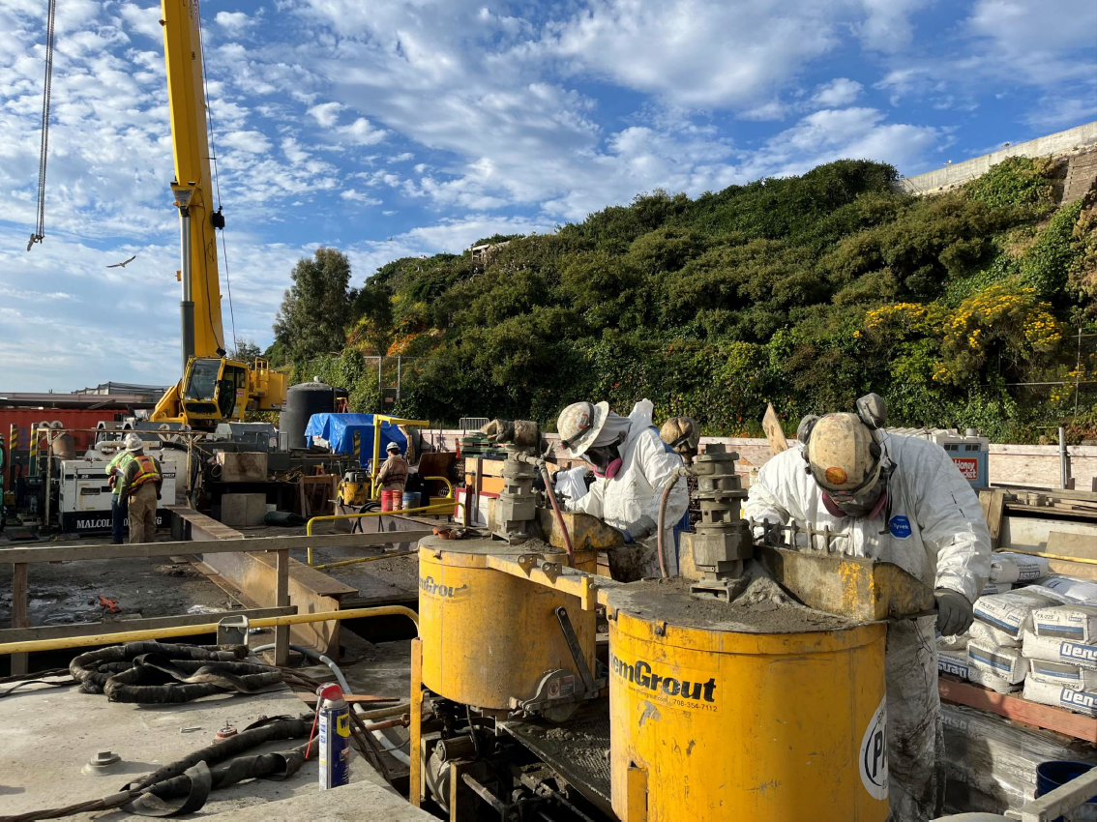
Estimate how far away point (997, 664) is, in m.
3.920
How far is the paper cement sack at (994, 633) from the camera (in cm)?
402.7
